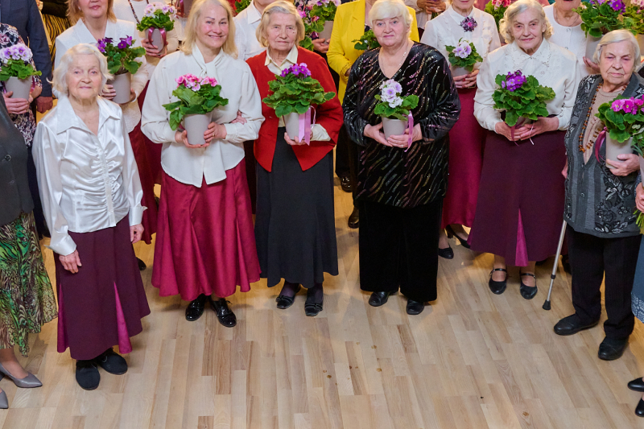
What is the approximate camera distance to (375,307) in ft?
13.9

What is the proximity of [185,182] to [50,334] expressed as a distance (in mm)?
1168

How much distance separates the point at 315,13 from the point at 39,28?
1.71 meters

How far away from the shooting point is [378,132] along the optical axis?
11.8ft

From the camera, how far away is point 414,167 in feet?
12.1

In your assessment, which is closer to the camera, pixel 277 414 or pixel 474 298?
pixel 277 414

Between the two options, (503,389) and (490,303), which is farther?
(490,303)

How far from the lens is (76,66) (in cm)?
302

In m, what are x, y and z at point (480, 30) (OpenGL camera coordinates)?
(0.94, 1.09, -4.36)

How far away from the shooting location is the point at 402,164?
12.1 ft

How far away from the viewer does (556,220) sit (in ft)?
13.5

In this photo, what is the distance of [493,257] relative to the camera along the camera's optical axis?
15.9 ft

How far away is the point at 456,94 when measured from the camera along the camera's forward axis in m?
3.65

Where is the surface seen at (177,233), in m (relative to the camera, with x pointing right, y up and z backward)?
(-0.74, -0.10, -3.80)

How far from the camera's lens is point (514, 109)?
3621 millimetres

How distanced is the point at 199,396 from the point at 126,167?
3.70 ft

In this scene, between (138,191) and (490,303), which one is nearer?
(138,191)

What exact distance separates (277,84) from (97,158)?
86cm

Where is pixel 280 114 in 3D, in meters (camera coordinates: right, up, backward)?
(-0.19, 0.46, -3.39)

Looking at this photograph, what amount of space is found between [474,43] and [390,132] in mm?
1169

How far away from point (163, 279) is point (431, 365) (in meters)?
1.45
